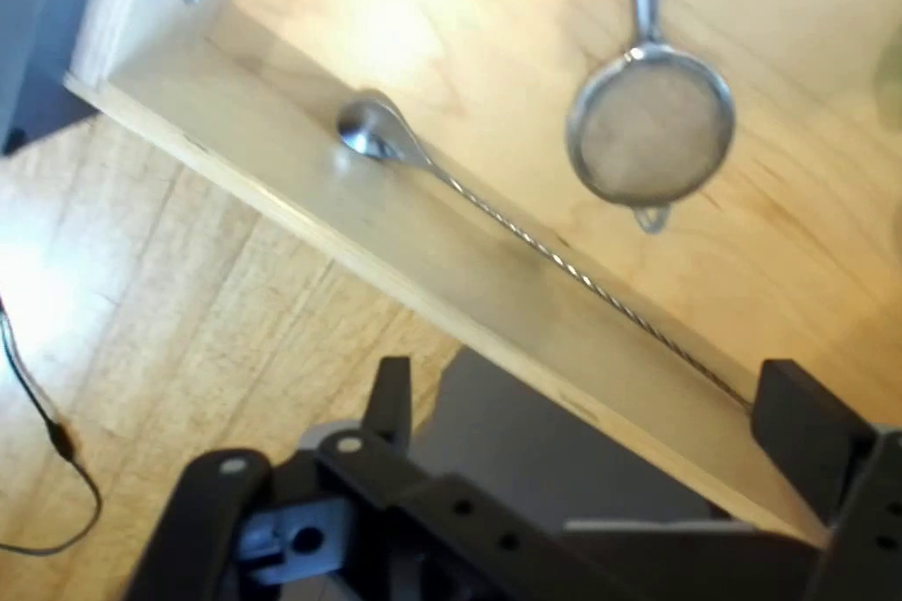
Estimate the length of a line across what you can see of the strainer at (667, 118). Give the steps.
Actual span ≈ 7.5 cm
Endpoints: (591, 77), (728, 151)
Span in pixels = sqrt((728 - 591)^2 + (151 - 77)^2) = 156 px
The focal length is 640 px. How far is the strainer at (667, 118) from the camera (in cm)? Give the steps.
Distance = focal length * actual span / span in pixels = 640 * 7.5 / 156 = 30.8 cm
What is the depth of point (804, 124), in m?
0.300
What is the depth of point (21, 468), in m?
1.418
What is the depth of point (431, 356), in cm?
114.5
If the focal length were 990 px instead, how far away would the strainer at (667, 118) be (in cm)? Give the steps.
Distance = focal length * actual span / span in pixels = 990 * 7.5 / 156 = 47.6 cm
